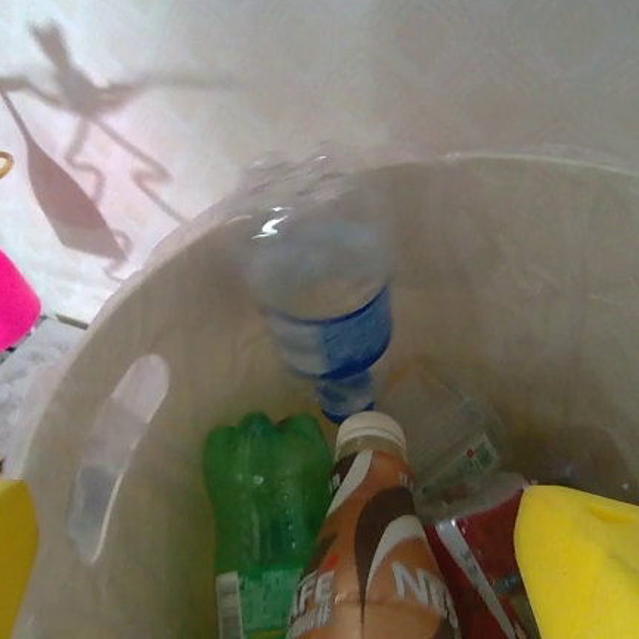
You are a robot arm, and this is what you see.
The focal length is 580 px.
For the fingertips to be even with the bin at pixel (568, 301), the arm must advance 172 mm.
The TCP must translate sideways to align with the bin at pixel (568, 301), by 134 mm to the right.
